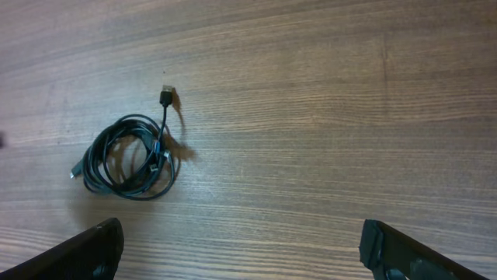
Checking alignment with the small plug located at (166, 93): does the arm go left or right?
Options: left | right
left
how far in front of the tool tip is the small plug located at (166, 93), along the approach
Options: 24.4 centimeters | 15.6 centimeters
24.4 centimeters
